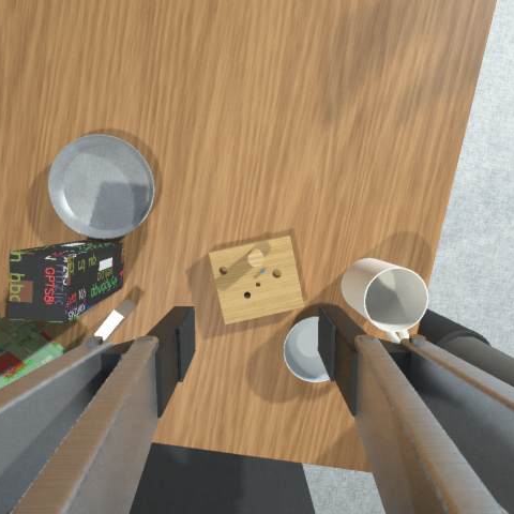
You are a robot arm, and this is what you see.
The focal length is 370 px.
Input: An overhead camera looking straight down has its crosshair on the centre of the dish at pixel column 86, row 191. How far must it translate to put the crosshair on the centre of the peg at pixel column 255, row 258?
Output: 19.6 centimeters
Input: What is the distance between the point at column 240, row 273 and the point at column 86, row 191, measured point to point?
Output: 21.1 centimeters
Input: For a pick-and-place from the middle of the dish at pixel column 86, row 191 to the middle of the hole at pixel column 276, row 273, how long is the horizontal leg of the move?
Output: 23.0 centimeters
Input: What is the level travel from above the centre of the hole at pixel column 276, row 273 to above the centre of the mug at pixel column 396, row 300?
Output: 12.4 centimeters
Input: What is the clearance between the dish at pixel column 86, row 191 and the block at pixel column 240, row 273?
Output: 8.5 centimeters
